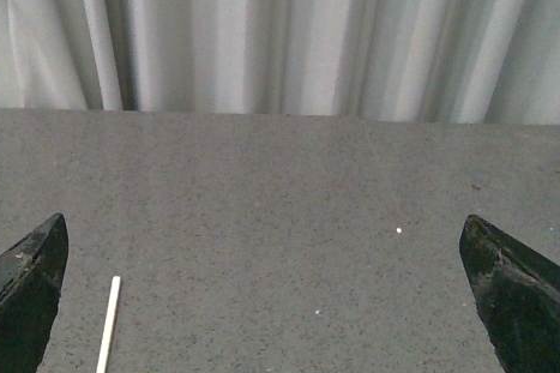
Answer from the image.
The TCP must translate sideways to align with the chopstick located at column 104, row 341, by 9.8 cm left.
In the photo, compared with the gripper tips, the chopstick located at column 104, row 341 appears lower.
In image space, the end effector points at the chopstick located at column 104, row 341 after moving down.
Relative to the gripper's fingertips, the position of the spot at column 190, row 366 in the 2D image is lower.
